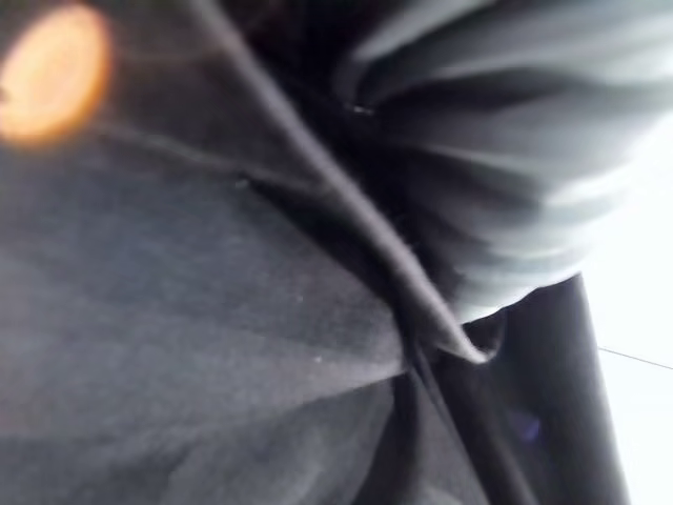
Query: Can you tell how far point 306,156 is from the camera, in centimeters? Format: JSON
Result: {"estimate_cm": 6.8}
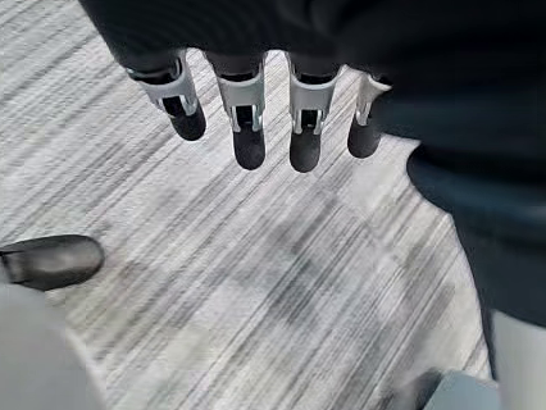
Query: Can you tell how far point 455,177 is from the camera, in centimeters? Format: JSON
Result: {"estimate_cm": 5.9}
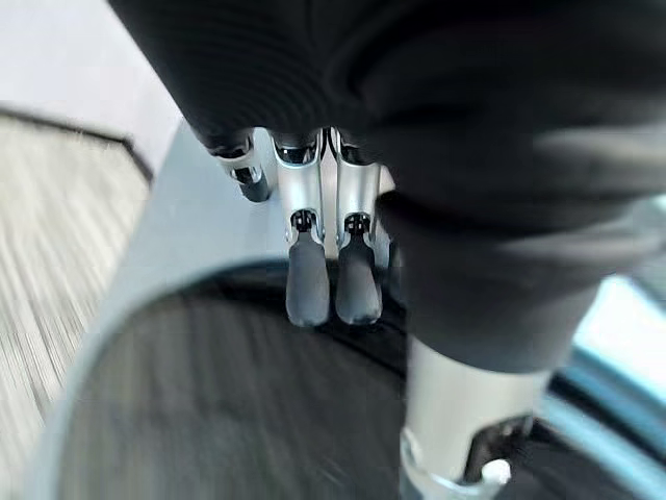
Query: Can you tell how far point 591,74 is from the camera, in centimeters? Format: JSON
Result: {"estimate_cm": 4.0}
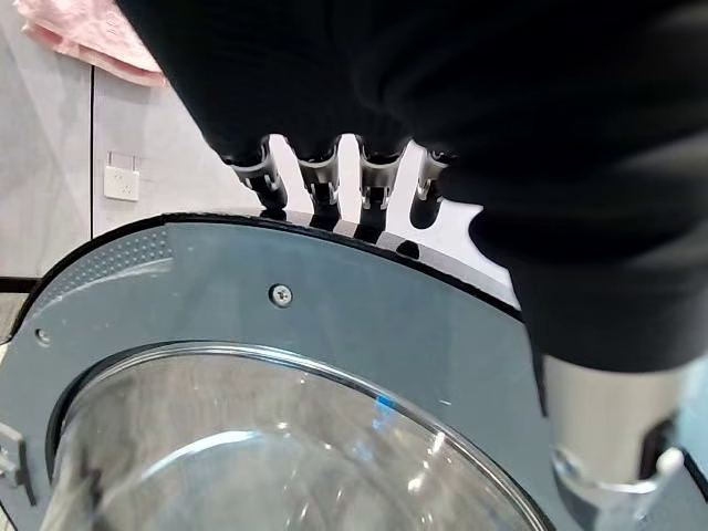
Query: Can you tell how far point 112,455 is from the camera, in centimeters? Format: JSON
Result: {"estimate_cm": 15.5}
